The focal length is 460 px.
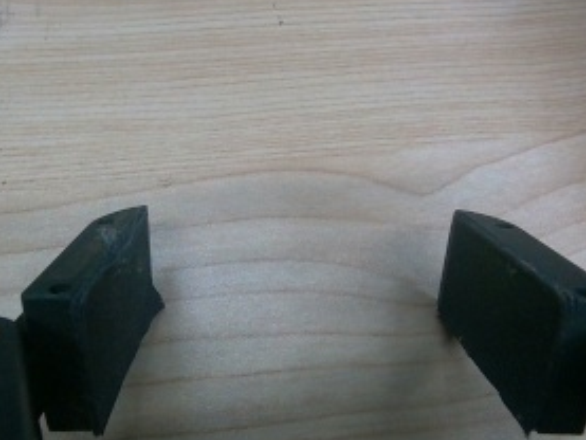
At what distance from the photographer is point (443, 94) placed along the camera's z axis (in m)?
0.139

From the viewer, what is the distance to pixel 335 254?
11.2 cm

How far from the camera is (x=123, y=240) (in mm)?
77

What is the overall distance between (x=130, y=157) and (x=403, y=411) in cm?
9.1

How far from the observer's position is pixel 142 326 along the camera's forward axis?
0.094 metres

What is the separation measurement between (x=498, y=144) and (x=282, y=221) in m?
0.065

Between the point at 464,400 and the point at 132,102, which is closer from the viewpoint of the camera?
the point at 464,400

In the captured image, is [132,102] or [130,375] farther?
[132,102]

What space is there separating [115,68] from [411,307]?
10.9cm

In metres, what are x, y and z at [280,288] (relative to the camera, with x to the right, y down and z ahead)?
(-0.003, 0.016, 0.107)

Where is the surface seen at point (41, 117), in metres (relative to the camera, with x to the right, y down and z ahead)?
(-0.072, -0.029, 0.126)

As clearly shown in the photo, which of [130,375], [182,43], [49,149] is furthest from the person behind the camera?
[182,43]

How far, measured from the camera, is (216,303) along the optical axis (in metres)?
0.104

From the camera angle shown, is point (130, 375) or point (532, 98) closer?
point (130, 375)

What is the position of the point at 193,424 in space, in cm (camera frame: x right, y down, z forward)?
(-2.0, 4.2, 9.2)

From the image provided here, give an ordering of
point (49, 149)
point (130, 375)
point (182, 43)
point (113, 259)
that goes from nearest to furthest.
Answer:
1. point (113, 259)
2. point (130, 375)
3. point (49, 149)
4. point (182, 43)

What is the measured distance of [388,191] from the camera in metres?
0.122

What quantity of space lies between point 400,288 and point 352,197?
26 mm

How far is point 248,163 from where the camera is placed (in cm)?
12.3

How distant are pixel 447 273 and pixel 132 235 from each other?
60 mm

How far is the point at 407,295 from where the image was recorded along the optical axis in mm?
108

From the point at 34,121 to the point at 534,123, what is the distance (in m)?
0.142

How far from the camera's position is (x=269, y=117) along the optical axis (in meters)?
0.131
